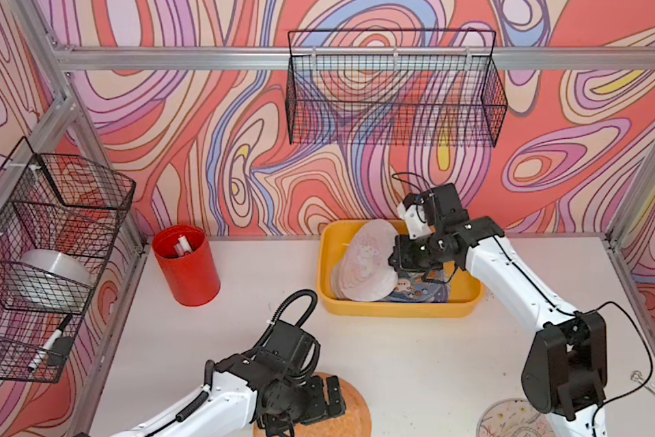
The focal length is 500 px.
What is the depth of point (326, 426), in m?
0.920
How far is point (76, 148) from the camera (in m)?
1.016
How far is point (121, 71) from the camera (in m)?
0.944
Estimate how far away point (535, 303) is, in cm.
65.7
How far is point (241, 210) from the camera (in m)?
1.200
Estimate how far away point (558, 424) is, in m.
0.656
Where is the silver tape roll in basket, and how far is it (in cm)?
(56, 282), 71.3 cm
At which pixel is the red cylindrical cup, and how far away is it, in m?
(186, 260), 1.011 m
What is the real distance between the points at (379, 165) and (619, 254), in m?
0.654
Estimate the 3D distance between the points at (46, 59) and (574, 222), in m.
1.176
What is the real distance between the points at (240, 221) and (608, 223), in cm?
91.3
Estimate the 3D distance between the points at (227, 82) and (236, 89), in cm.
2.2
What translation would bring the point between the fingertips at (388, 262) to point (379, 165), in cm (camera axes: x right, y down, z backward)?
-1.4, -22.4, -11.1
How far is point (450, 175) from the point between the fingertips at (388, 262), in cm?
28.6
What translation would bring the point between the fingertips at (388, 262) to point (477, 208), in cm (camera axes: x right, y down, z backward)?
22.8, -14.1, -19.7
